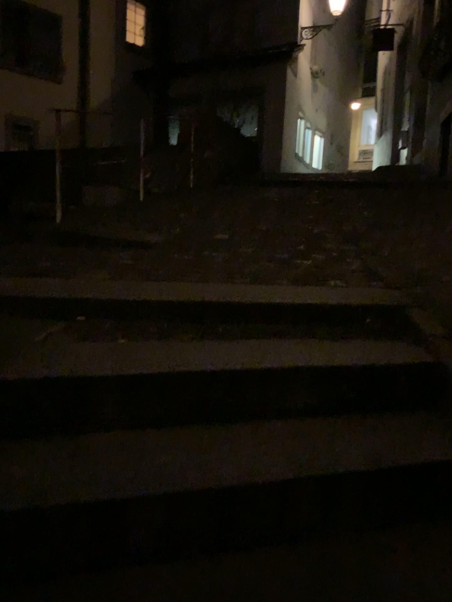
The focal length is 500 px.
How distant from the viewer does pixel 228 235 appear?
340 cm

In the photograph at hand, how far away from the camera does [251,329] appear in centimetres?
186

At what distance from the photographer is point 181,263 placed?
266cm

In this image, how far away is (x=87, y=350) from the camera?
156 centimetres

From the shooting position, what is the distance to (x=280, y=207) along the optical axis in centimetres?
451

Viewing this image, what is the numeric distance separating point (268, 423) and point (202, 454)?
25cm

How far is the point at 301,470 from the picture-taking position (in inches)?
50.3

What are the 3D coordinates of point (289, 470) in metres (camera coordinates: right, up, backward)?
(0.17, -0.45, -1.27)

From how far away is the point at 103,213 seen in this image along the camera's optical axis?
4062 mm

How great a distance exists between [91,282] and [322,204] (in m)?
2.97

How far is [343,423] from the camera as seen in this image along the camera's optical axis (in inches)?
59.2

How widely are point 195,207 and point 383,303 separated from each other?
2.58 m

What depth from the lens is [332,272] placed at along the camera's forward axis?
261cm

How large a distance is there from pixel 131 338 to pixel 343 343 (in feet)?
2.49

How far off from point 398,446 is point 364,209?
331cm

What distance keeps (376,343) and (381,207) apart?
295 centimetres

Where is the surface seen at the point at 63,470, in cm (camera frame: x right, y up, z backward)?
(-38, -41, -117)

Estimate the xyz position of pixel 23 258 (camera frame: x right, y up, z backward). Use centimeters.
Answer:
(-106, 19, -261)
